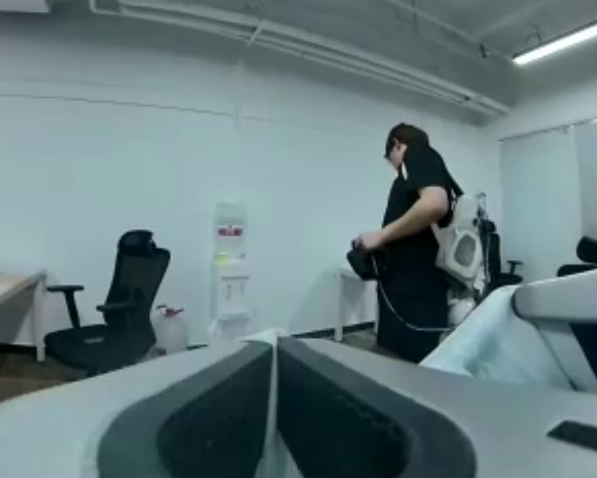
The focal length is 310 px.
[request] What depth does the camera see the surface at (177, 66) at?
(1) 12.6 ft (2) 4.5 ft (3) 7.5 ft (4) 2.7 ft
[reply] (3)
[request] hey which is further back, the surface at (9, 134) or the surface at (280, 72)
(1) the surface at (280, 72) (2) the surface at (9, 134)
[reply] (1)
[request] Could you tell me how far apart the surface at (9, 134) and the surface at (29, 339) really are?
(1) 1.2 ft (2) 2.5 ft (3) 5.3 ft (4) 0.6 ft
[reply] (3)
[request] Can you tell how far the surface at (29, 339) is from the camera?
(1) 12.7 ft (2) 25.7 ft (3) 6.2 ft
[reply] (3)
